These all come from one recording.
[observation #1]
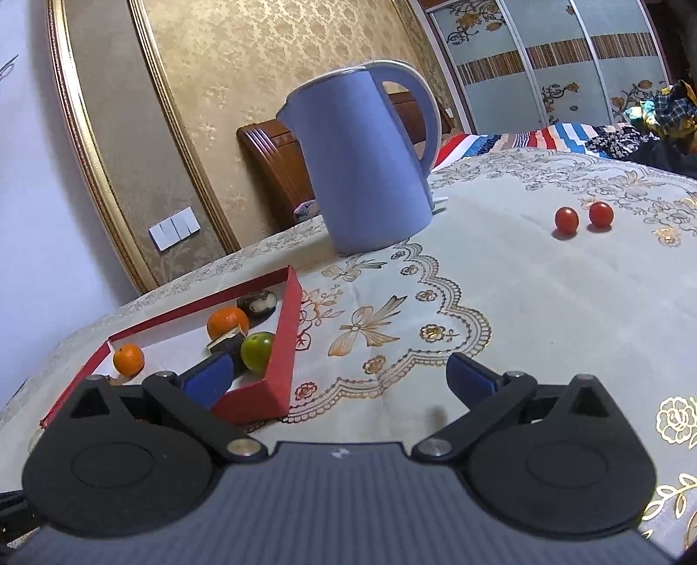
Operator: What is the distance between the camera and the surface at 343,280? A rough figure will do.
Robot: I'd say 0.35 metres.
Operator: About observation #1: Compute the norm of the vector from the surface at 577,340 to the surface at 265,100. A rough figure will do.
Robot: It's about 1.50 metres.
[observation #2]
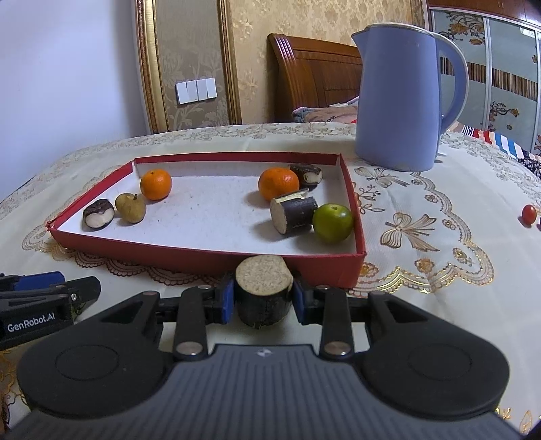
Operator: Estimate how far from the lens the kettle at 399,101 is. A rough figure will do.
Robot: I'd say 0.30 metres.
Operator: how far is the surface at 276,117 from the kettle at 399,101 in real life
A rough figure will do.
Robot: Approximately 0.99 metres.
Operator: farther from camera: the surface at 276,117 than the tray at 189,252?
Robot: Yes.
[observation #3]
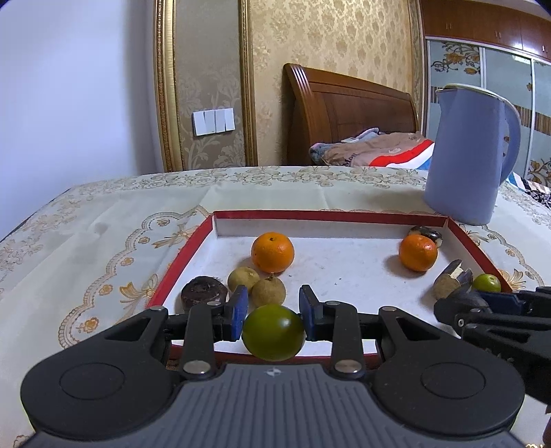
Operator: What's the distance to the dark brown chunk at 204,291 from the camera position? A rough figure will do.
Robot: Close to 0.20 metres.
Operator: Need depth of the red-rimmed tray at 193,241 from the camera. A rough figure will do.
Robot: It's about 0.26 metres away.
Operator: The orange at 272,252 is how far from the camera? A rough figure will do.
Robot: Roughly 0.24 metres from the viewpoint.
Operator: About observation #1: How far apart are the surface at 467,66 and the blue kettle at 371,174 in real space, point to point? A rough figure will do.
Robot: Around 3.43 metres, point to point.
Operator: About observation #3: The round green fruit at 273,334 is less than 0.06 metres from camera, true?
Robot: No.
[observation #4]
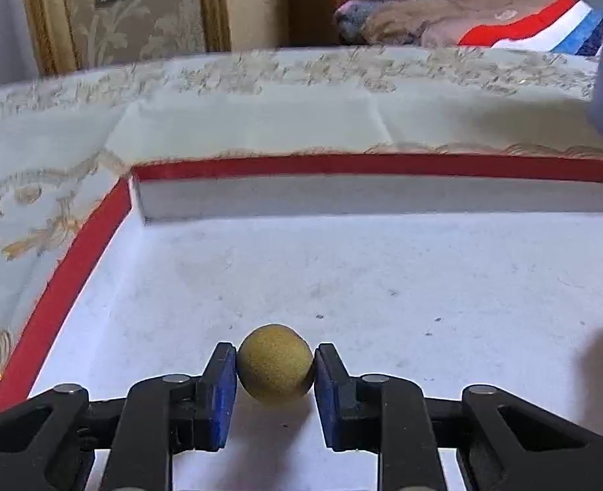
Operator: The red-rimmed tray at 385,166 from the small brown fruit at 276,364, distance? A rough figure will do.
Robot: Approximately 0.14 metres.
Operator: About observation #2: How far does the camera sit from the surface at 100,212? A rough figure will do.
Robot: Depth: 0.25 metres.
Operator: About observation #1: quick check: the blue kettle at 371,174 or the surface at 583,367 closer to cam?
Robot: The surface at 583,367 is nearer the lens.
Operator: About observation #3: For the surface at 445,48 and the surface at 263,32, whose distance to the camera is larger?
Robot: Probably the surface at 445,48.
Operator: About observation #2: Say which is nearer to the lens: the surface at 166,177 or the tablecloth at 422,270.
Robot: The tablecloth at 422,270.
